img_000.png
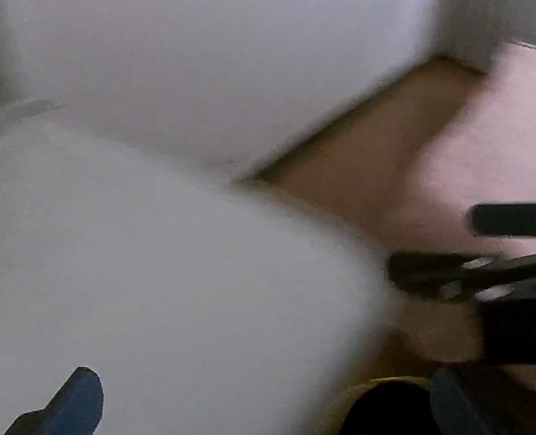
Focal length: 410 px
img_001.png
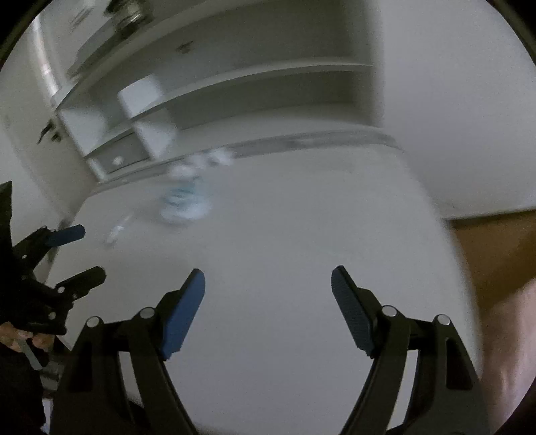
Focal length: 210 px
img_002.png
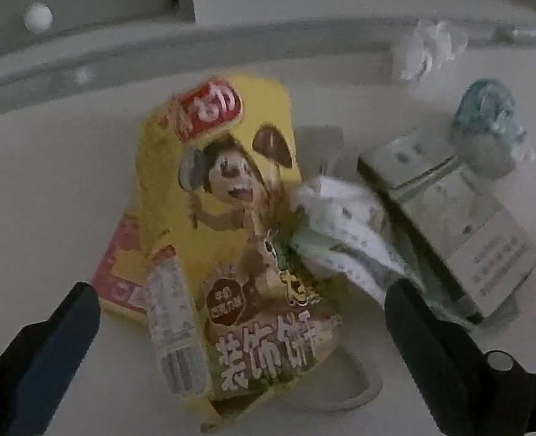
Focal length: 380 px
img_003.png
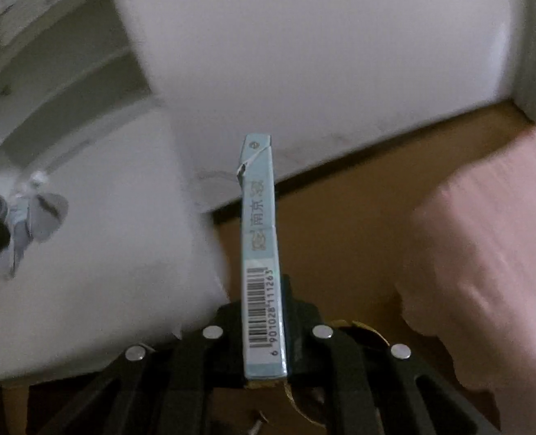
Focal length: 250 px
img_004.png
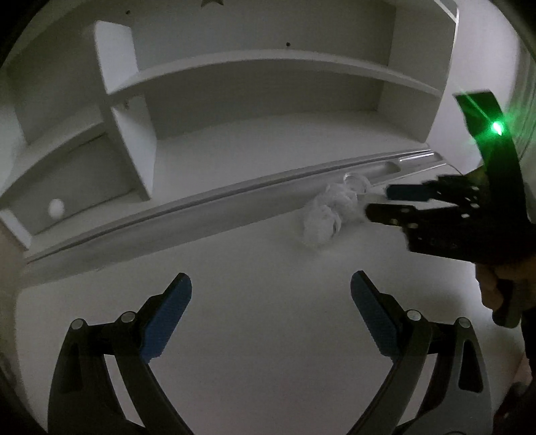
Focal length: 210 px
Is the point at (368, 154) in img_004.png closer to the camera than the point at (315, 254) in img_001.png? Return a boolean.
False
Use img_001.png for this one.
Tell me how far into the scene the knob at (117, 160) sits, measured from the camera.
426 millimetres.
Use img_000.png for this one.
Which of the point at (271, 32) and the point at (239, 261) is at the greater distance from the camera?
The point at (271, 32).
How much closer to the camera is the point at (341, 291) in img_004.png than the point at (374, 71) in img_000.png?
1457 millimetres.
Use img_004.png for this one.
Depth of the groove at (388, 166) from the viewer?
266 millimetres.
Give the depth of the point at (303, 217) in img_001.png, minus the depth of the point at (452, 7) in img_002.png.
-108 millimetres.
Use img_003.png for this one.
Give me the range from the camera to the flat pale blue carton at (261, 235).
105 millimetres.
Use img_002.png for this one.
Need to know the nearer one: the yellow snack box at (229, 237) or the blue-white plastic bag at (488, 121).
The yellow snack box.
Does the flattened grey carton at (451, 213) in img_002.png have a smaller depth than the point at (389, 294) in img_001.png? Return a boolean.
False
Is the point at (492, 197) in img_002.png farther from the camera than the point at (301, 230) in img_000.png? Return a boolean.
False
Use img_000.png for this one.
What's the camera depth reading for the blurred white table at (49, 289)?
200 millimetres.
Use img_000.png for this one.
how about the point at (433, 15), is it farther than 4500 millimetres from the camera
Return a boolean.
False
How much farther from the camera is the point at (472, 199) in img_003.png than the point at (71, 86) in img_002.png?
149 millimetres.
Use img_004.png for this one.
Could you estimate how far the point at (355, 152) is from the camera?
283 millimetres.
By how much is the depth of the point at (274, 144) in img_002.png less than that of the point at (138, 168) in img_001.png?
256 millimetres.
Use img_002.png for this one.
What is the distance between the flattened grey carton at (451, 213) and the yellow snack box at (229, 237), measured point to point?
114 millimetres.
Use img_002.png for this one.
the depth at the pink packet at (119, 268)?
166 millimetres.
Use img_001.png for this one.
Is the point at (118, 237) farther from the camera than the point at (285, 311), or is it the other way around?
The point at (118, 237).
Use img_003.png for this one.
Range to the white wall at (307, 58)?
636 millimetres.
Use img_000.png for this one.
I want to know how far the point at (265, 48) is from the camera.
1002 millimetres.
